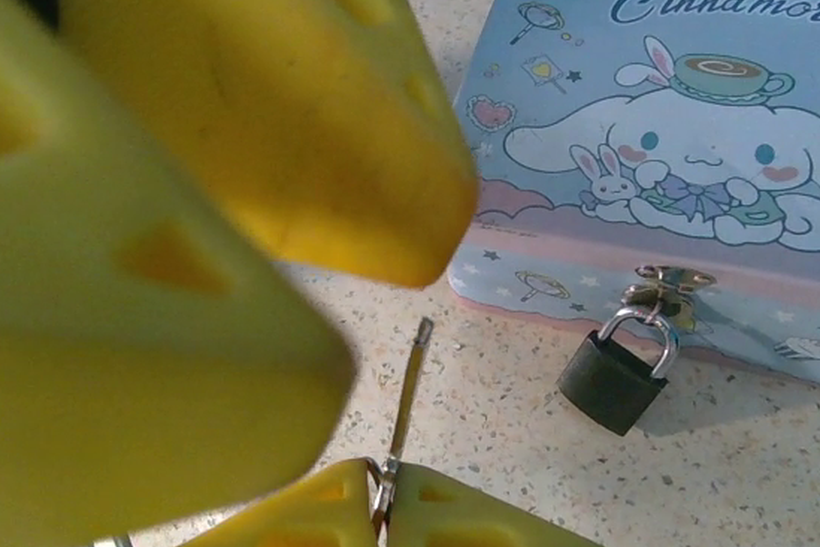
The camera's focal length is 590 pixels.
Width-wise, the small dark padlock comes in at 30mm.
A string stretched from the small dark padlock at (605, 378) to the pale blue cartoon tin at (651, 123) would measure 92mm.
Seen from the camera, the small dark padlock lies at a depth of 213mm.
